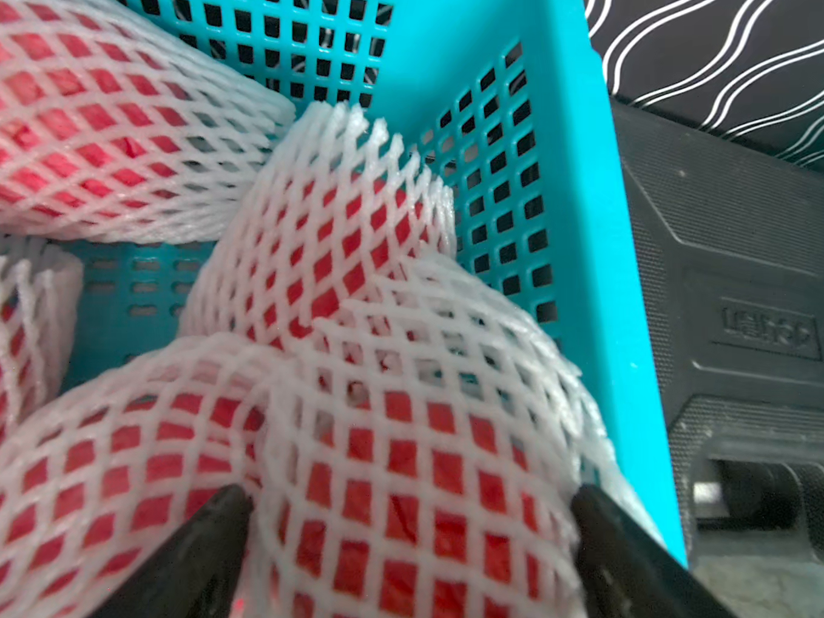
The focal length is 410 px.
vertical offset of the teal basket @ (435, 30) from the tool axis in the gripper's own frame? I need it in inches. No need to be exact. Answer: 4 in up
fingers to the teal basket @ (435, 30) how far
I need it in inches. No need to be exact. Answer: 6 in
